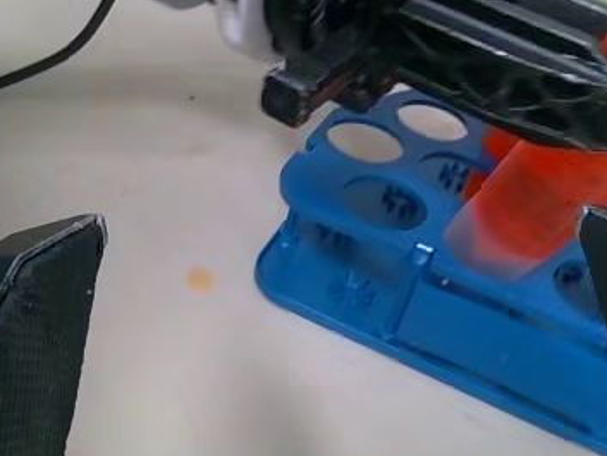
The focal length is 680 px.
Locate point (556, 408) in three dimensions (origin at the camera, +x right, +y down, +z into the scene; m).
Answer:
(0.077, 0.055, 0.214)

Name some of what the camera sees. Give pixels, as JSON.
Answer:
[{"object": "tube", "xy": [544, 198]}]

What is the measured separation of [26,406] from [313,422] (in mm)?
137

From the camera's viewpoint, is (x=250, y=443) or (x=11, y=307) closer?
(x=11, y=307)

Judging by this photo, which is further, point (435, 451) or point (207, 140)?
point (207, 140)

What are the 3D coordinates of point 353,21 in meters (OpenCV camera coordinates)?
(0.013, -0.054, 0.177)

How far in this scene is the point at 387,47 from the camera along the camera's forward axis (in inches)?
6.89

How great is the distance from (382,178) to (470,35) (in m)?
0.07

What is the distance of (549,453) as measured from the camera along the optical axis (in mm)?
207

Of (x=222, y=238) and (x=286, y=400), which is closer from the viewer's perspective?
(x=286, y=400)

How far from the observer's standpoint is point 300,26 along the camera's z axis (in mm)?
177

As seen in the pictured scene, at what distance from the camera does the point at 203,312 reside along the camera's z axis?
223 millimetres

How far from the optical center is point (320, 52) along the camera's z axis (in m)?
0.17

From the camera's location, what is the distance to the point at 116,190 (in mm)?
258

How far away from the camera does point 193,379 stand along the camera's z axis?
203mm

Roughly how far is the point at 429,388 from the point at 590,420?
4.9 centimetres

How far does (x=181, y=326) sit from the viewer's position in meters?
0.22
